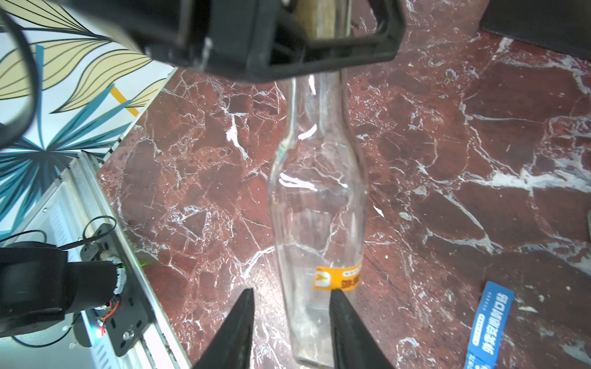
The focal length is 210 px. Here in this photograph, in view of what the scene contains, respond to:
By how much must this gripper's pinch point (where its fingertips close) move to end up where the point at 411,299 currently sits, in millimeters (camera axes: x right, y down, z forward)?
(125, 63, 119)

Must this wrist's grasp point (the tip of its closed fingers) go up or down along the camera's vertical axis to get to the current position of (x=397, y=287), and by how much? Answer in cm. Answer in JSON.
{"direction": "down", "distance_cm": 5.4}

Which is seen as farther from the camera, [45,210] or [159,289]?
[45,210]

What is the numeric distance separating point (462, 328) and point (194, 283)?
31.9cm

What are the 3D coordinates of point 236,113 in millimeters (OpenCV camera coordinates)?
(-91, -109, 355)

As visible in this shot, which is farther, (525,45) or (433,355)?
(525,45)

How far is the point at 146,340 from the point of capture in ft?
0.982

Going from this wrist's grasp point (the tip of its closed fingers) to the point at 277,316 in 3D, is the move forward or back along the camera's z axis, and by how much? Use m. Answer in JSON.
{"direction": "forward", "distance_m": 0.156}

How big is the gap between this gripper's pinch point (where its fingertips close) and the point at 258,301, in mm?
196

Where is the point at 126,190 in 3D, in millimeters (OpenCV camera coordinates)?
(-312, 16, 396)

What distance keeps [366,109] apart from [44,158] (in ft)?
2.141

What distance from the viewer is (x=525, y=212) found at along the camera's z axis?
0.202m

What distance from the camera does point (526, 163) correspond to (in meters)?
0.212

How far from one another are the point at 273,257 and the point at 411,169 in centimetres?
19.9

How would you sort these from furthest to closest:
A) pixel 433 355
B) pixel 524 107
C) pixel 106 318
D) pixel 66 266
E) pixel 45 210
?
pixel 45 210 > pixel 106 318 > pixel 66 266 > pixel 524 107 > pixel 433 355

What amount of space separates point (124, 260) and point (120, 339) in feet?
0.341

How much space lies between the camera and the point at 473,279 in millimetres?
202

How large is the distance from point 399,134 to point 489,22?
15.5cm

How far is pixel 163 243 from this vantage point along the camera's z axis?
13.26 inches

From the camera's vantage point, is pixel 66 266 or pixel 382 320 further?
pixel 66 266

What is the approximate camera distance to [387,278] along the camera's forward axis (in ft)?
0.740

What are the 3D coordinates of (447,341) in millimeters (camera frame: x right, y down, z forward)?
(149, 141, 197)

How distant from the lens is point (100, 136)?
1.604 ft

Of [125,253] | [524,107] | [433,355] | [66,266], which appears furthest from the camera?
[125,253]

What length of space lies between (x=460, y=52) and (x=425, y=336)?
31.0 centimetres

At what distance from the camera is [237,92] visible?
367 mm

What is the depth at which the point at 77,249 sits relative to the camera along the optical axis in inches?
15.47
